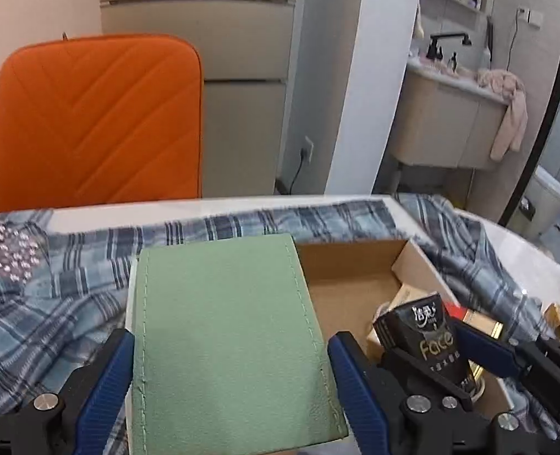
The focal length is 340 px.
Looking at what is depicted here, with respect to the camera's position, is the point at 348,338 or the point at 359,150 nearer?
the point at 348,338

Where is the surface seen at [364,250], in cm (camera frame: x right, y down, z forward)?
(7.5, 1.9, 29.2)

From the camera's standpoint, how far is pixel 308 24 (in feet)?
4.098

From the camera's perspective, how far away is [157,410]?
9.2cm

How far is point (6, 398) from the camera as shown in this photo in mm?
135

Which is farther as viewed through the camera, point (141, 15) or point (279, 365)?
point (141, 15)

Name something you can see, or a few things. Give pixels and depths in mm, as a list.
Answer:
- black pack (432, 339): 158 mm
- orange chair (99, 127): 362 mm
- open cardboard box (346, 276): 302 mm
- flat green pouch (231, 347): 112 mm

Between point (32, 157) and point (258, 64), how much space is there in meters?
0.681

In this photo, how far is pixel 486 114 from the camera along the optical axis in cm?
133.1

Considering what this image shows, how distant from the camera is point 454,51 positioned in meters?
1.526

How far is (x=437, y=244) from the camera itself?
0.381 m

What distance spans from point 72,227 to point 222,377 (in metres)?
0.277

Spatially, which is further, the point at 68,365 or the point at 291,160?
the point at 291,160

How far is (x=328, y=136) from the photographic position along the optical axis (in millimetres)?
1258

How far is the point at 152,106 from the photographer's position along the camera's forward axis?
13.70 inches

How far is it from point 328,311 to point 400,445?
0.678 ft

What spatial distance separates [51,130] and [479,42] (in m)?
2.155

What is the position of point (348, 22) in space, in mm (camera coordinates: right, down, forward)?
(260, -702, 1000)
